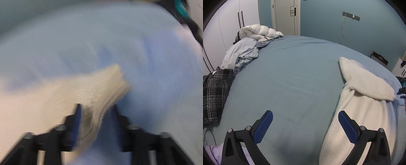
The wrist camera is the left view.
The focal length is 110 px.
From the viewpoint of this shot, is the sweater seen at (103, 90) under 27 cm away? yes
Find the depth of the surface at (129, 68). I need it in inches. 9.2 in
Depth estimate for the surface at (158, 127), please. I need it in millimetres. 182 mm
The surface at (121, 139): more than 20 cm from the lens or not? no
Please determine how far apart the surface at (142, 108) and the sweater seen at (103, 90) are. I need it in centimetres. 9.0 cm
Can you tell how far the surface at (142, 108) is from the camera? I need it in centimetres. 19.0 cm
